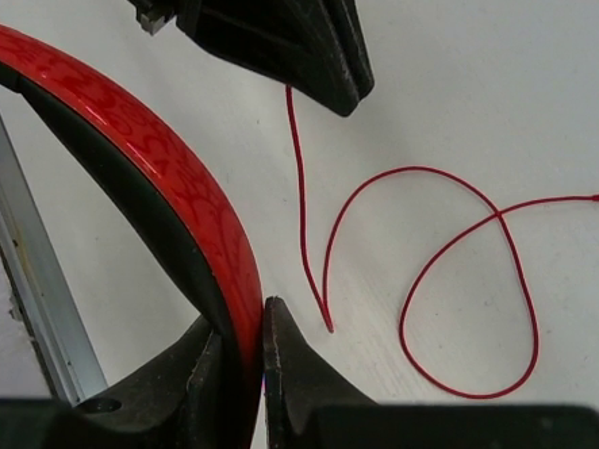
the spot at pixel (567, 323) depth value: 39.8 cm
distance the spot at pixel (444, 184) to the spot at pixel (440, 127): 5.1 cm
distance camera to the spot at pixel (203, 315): 11.3 cm
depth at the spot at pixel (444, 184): 43.5 cm
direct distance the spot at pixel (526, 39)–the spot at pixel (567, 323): 24.5 cm
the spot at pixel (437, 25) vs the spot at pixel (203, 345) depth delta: 37.6 cm
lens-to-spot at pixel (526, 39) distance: 47.3 cm
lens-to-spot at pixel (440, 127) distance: 45.0 cm
